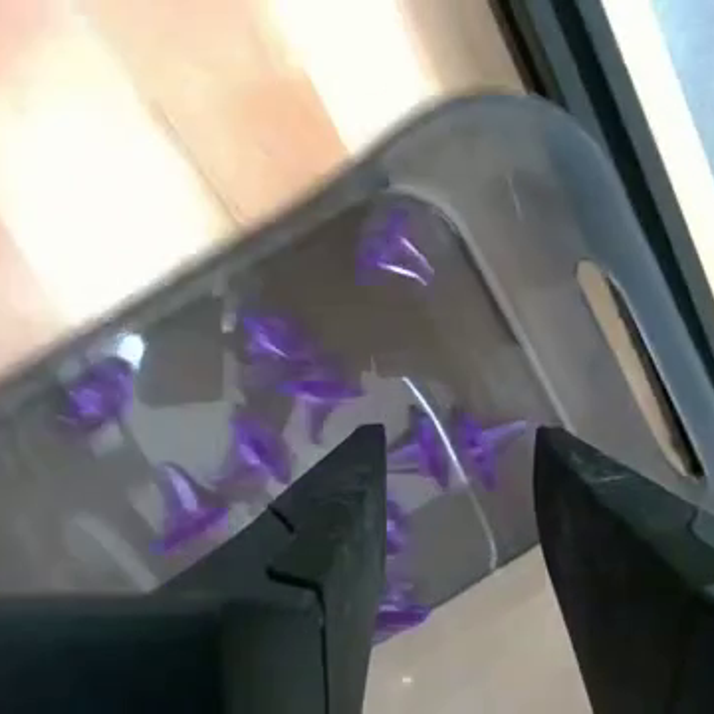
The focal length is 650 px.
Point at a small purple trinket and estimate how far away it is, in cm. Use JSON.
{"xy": [98, 393], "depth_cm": 17.3}
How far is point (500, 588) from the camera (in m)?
0.201
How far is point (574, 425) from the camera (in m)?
0.198
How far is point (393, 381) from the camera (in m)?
0.185
